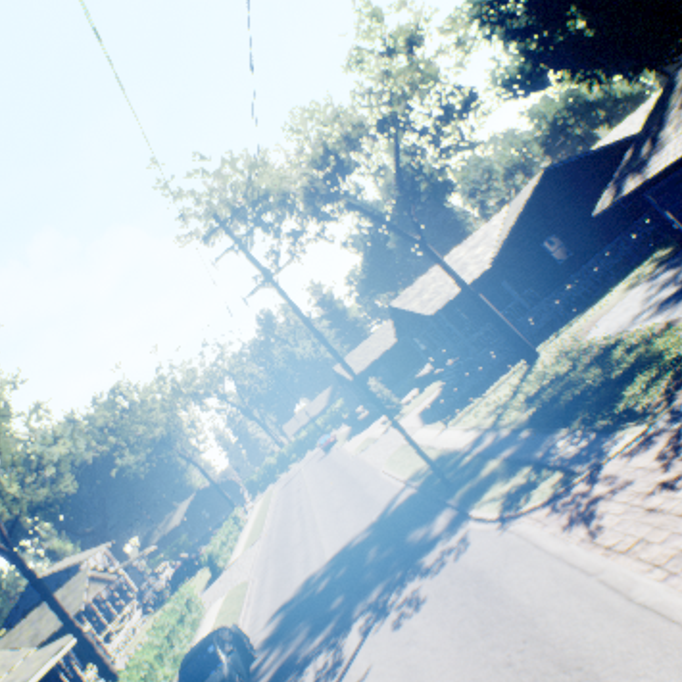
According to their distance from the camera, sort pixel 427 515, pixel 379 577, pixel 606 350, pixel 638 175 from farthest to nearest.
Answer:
pixel 638 175, pixel 606 350, pixel 427 515, pixel 379 577

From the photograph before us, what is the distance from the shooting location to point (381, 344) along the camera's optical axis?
65970 mm

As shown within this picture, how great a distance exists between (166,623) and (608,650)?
23.2 m

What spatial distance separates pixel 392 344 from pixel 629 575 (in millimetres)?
54495

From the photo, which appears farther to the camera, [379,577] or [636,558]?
[379,577]

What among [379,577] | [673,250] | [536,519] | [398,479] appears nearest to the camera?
[536,519]

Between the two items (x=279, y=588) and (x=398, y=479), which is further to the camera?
(x=398, y=479)

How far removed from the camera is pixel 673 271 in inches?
1010

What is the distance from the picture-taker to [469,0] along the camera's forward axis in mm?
42196

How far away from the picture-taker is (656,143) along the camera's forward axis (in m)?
23.6

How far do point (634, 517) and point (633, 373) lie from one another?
763 cm

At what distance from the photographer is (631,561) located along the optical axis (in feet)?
33.1

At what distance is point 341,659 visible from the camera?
14.4m

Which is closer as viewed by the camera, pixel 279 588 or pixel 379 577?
pixel 379 577

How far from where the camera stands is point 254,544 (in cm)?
4354

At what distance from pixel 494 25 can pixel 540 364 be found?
27.0m

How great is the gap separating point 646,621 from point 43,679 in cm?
4599

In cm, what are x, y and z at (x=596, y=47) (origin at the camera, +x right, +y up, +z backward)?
(1640, 1949, -4400)

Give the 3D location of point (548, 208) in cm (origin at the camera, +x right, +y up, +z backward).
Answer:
(1161, 770, -3811)

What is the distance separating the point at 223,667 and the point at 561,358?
1681 cm

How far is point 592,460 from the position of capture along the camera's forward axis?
14410 mm

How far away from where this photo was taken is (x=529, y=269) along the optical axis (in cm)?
3751

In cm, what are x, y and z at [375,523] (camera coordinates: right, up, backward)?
(111, -689, -2377)
